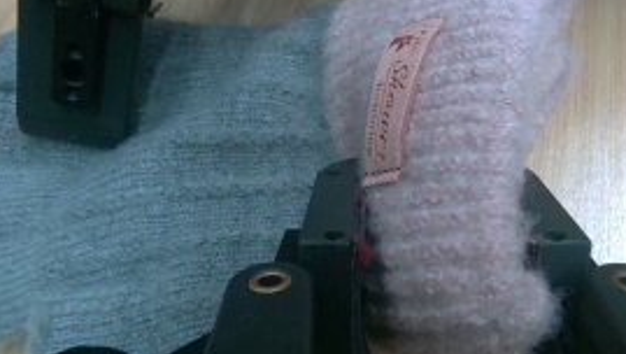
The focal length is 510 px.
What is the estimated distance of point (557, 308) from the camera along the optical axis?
74 mm

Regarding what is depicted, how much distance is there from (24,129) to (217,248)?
2.54 inches

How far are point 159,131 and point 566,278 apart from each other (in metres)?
0.103

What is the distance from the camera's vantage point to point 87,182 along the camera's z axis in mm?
132

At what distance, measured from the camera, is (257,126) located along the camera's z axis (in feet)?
0.409

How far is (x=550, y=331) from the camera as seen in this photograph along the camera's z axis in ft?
0.244

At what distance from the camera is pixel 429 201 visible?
0.270ft

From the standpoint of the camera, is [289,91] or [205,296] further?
[289,91]

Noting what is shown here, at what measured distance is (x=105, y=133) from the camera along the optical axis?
13.7 cm

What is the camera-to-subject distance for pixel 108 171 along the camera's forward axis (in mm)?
131

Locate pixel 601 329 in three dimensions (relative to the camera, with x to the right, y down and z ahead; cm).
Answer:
(3.8, 2.0, 6.1)

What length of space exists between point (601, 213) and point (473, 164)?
2.39 inches

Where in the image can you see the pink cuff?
(452, 140)

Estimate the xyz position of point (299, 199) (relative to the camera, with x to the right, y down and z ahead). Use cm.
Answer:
(-0.3, 0.5, 11.3)

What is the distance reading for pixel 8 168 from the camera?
0.480ft

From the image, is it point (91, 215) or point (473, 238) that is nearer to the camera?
point (473, 238)

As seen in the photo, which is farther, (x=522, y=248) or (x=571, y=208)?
(x=571, y=208)

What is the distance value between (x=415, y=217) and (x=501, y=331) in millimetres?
23
